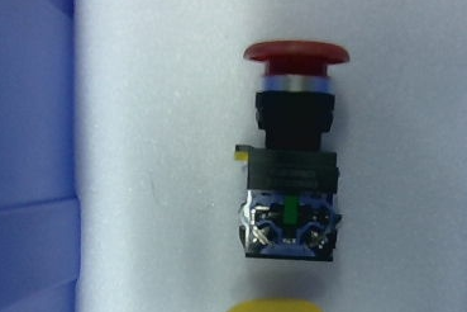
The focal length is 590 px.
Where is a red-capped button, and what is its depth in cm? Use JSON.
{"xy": [300, 57], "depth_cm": 19.9}
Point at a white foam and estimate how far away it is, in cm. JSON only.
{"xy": [171, 6], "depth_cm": 23.2}
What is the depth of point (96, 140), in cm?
23.7
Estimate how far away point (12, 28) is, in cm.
18.4
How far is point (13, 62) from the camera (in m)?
0.186
